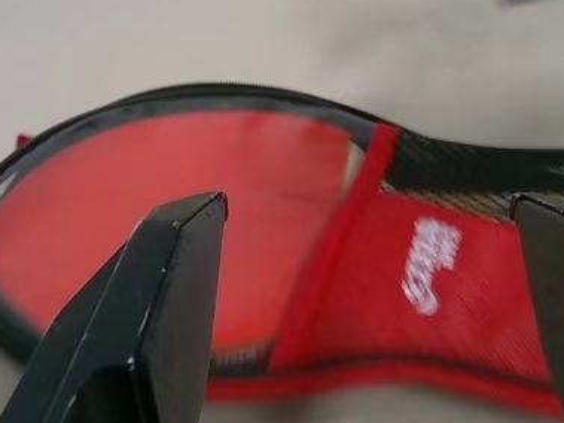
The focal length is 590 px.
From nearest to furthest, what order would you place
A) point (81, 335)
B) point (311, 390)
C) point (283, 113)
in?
point (81, 335) < point (311, 390) < point (283, 113)

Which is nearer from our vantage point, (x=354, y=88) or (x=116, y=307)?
(x=116, y=307)

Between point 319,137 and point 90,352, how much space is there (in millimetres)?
206

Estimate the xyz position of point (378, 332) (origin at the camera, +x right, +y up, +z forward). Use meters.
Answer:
(0.029, -0.036, 0.177)

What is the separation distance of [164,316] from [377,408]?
0.122 metres

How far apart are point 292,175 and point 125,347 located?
0.184 m

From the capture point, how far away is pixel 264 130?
0.874ft

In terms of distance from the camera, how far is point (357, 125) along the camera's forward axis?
26.3cm

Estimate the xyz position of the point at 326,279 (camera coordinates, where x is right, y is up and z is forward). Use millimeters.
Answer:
(15, -22, 195)

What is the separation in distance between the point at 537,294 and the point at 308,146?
17.2 cm

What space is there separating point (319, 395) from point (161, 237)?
116 mm

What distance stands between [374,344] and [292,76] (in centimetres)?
19.1

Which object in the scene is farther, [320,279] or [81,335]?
[320,279]

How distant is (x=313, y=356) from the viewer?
0.177 m

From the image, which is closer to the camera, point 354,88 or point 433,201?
point 433,201

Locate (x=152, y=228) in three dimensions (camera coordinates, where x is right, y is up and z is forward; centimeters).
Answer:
(-1.7, -0.2, 7.9)

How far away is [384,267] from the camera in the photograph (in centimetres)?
19.5

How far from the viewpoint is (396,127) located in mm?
260

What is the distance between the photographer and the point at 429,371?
0.548 feet

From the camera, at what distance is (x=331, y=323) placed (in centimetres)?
18.3

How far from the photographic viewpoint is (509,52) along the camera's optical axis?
32.4cm

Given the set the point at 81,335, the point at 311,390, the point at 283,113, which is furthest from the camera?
the point at 283,113

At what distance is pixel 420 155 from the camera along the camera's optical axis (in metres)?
0.243
